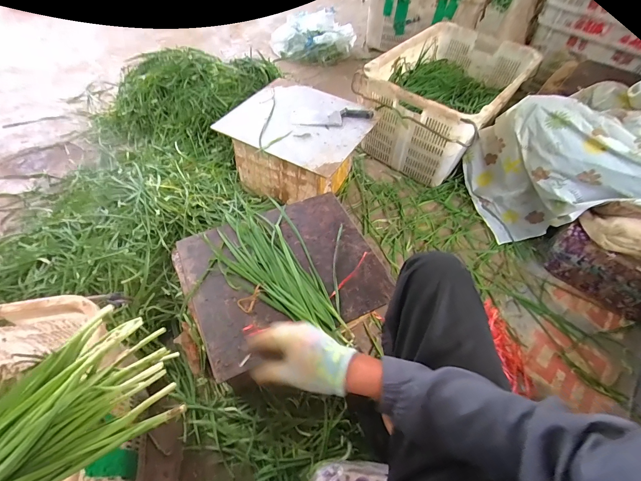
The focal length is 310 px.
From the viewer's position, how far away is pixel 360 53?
1893mm

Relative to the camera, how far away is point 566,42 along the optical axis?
49.18 inches

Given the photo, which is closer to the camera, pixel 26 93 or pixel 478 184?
pixel 478 184

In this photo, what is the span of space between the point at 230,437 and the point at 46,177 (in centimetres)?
129.2

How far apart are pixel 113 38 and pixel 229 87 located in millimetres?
1164

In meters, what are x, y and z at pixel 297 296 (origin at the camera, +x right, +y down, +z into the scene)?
(-0.051, 0.123, 0.689)

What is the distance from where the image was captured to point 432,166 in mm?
1189

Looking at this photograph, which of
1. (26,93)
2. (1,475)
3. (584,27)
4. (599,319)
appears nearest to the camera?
(1,475)

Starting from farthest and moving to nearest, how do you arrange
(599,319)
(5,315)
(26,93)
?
(26,93)
(599,319)
(5,315)

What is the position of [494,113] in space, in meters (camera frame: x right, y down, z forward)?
(0.614, -0.446, 1.110)

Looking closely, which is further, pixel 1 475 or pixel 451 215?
pixel 451 215

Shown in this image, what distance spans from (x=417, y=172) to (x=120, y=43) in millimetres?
1980

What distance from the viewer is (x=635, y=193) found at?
0.838 m

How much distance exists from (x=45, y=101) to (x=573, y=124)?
2298 millimetres

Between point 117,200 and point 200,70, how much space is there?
26.82 inches

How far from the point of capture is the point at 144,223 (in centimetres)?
101.9

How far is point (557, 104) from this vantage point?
82.6 centimetres

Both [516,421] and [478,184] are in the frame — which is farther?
[478,184]

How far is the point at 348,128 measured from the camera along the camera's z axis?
1045mm

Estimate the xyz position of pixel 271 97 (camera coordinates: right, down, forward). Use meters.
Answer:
(-0.180, -0.522, 1.146)

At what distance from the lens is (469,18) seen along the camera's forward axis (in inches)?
60.75

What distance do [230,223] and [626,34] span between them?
4.518 feet

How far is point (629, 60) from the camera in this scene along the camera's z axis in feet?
3.341
